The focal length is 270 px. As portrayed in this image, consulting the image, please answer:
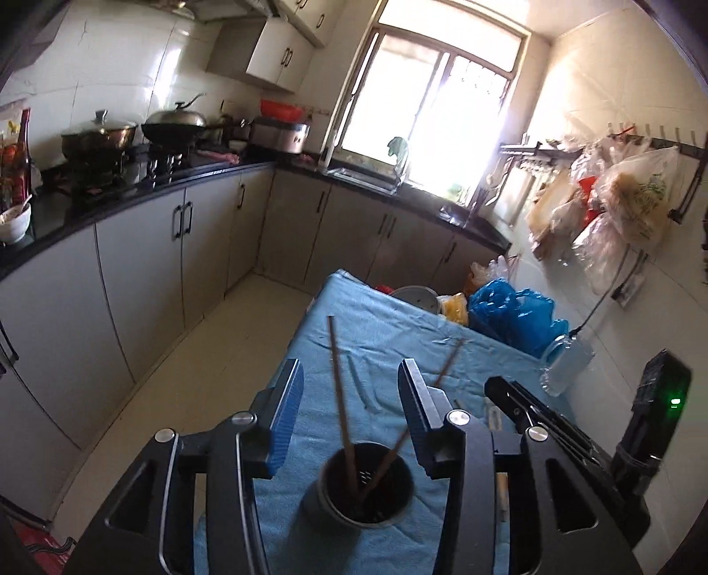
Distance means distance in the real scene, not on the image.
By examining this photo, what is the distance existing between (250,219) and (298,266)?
17.62 inches

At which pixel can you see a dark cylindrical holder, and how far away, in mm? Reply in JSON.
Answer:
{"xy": [365, 486], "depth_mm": 195}

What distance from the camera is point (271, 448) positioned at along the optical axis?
2.72 inches

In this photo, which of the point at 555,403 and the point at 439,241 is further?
the point at 439,241

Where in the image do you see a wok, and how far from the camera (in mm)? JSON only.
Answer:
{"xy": [175, 124], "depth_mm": 717}

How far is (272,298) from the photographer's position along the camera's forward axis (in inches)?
64.15

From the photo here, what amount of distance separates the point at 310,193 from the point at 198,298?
83.8cm

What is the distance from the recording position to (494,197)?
5.333 ft

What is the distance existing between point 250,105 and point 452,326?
6.477 feet

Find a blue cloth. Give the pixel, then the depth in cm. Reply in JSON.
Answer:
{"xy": [389, 336], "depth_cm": 51.8}

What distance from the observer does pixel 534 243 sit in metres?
1.007

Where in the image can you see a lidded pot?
(100, 136)

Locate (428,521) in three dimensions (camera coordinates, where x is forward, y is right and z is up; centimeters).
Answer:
(23.5, 9.3, -27.4)

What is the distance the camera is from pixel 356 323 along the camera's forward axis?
1.684 feet

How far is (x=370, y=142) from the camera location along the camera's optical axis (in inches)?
72.21

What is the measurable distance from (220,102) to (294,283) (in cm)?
134.2

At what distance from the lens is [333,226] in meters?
1.535

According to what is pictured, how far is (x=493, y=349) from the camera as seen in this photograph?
60.8 cm

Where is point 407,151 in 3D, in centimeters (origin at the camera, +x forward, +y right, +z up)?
(160.7, 37.6, 96.3)

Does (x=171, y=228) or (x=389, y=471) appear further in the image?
(x=171, y=228)
